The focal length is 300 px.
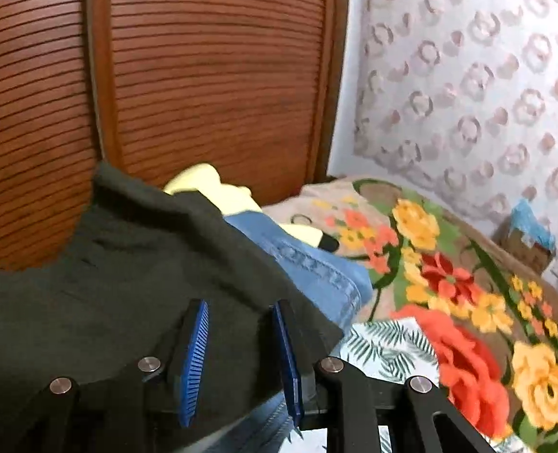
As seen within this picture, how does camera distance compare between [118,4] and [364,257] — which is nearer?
[118,4]

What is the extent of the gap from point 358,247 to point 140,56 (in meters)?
0.712

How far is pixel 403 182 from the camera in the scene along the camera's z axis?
5.914 ft

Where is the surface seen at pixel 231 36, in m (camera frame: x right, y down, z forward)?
(-0.106, -0.491, 0.652)

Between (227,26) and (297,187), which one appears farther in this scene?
(297,187)

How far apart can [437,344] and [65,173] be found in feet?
3.056

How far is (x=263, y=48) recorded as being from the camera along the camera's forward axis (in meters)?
0.738

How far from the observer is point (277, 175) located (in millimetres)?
1051

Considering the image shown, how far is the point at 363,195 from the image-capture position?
3.227ft

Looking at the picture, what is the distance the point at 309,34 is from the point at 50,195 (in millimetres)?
882

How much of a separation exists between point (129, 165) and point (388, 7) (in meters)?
1.749

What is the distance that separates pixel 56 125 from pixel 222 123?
17.23 inches

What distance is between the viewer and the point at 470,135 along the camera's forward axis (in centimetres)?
136.2

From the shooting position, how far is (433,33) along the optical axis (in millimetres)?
1267

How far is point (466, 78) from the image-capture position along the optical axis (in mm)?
1250

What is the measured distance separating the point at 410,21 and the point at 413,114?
58.1 cm

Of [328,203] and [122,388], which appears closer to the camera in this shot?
[122,388]

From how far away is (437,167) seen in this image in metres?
1.587

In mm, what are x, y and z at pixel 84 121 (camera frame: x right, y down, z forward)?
(-425, -242, 534)

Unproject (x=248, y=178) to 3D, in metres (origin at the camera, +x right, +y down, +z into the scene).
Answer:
(-0.098, -0.154, 0.957)

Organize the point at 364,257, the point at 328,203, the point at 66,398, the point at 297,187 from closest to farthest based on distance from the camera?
the point at 66,398
the point at 364,257
the point at 328,203
the point at 297,187

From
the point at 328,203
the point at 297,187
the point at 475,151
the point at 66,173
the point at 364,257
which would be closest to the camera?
the point at 66,173

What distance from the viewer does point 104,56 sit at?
0.466m
